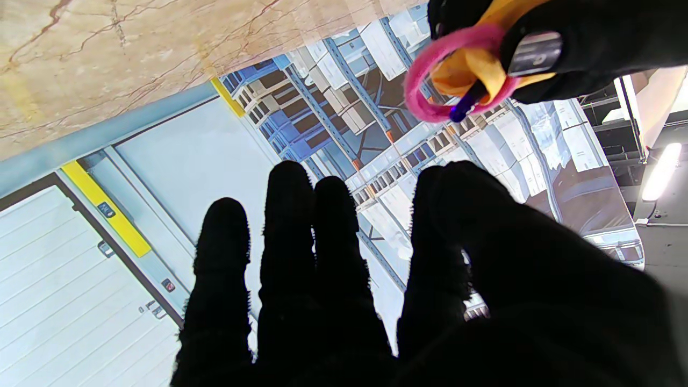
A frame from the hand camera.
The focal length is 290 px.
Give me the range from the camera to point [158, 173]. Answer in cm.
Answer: 39.6 centimetres
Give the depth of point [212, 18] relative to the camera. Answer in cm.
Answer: 27.7 centimetres
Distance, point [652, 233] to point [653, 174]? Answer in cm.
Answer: 61.1 centimetres
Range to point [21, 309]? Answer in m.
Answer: 0.323 metres
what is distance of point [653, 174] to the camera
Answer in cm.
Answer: 289.5 centimetres
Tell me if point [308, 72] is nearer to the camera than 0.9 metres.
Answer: yes
